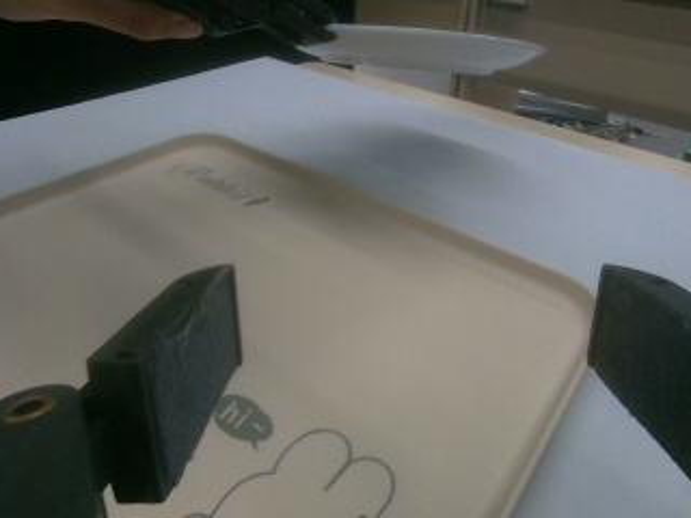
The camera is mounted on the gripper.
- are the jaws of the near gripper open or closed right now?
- The near gripper's jaws are open.
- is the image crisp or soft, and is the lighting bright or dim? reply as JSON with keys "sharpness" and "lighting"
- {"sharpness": "soft", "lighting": "dim"}
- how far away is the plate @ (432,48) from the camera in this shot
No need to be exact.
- The depth is 0.30 metres.
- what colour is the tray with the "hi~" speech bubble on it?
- The tray is beige.
